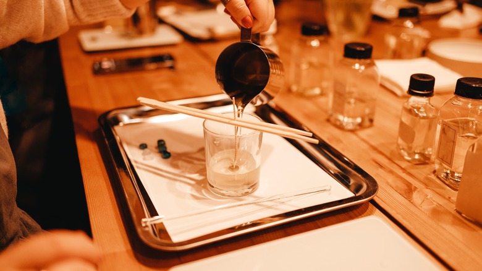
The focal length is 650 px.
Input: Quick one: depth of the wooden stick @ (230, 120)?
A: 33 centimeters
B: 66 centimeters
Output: B
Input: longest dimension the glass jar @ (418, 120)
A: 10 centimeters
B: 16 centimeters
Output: A
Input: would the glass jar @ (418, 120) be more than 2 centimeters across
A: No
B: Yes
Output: B
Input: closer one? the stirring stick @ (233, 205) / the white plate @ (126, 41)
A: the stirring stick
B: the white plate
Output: A
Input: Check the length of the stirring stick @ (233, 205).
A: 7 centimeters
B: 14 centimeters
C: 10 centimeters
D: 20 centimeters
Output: D
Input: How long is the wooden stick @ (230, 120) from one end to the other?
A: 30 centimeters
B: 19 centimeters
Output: B
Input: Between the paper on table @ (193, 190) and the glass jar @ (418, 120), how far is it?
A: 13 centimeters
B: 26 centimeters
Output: B
